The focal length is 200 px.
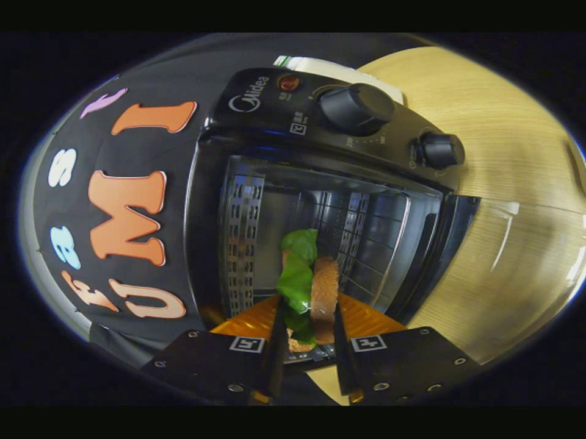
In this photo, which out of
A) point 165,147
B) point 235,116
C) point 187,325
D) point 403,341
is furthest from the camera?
point 187,325

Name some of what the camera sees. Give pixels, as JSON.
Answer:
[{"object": "food", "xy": [309, 286]}, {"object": "toaster oven", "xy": [334, 182]}]

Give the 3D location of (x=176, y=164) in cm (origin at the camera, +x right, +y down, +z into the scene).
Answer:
(-30.1, -16.5, 43.5)

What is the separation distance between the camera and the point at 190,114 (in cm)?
40.7

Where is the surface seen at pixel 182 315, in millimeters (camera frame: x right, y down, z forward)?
(-388, 366, 529)

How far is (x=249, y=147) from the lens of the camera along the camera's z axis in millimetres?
99

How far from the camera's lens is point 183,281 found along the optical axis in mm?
511

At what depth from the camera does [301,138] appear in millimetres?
97

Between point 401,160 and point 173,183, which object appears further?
point 173,183

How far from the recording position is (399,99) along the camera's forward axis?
178mm

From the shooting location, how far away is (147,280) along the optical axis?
0.466 m

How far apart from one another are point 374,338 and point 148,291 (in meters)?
0.670

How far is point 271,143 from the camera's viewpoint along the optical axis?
0.324ft

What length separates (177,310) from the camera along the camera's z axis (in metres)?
0.520

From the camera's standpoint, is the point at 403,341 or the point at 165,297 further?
the point at 165,297

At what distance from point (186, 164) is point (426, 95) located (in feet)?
1.697

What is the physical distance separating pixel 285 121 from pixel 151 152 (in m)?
0.506

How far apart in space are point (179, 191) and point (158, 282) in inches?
12.73
